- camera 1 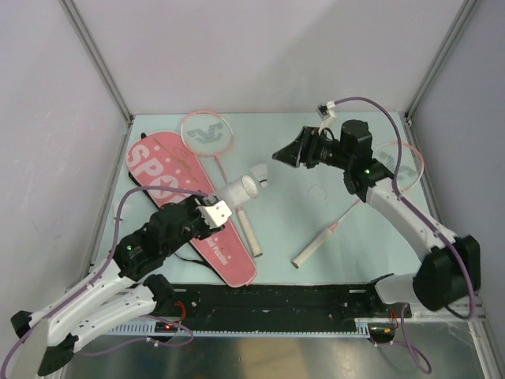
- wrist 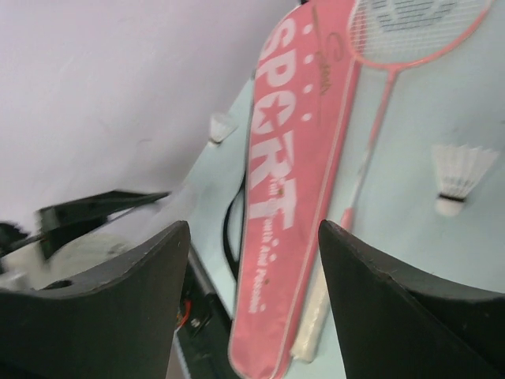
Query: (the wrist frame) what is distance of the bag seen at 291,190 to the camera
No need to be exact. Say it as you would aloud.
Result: fifty-one centimetres
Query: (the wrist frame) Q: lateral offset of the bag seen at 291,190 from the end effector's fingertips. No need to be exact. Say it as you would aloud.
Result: six centimetres right
